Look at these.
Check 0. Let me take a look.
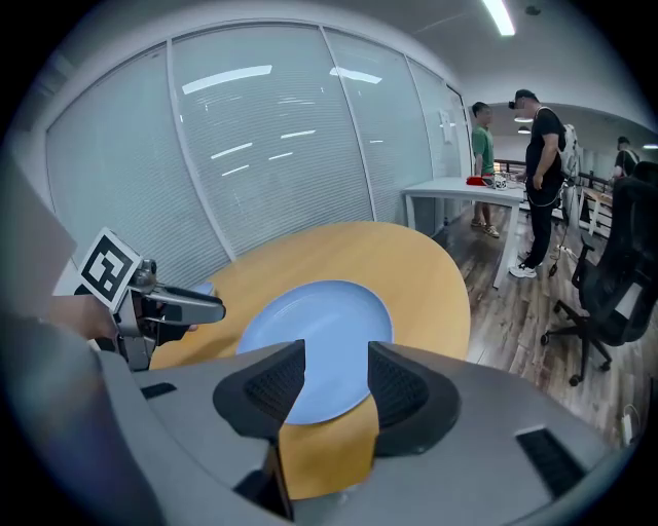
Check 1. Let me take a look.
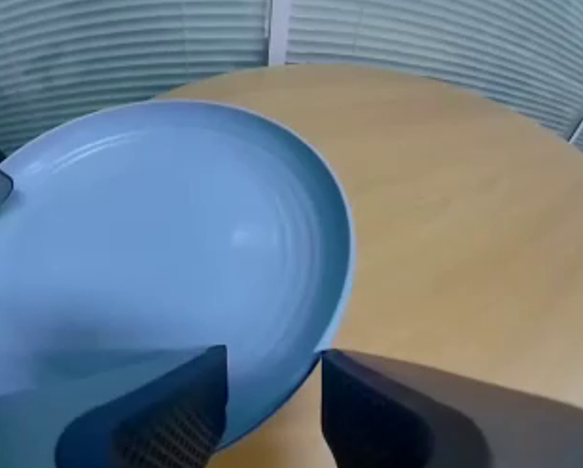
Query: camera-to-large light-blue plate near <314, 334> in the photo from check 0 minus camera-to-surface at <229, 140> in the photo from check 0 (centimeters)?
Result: -39.5 cm.
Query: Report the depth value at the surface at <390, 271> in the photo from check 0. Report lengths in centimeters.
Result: 37.3 cm.
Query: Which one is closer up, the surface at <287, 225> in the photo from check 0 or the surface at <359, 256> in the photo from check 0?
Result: The surface at <359, 256> in the photo from check 0.
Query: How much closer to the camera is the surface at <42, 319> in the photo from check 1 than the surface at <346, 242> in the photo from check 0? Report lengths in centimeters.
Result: 46.4 cm.
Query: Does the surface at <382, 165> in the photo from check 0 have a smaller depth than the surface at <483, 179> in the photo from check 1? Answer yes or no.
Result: No.
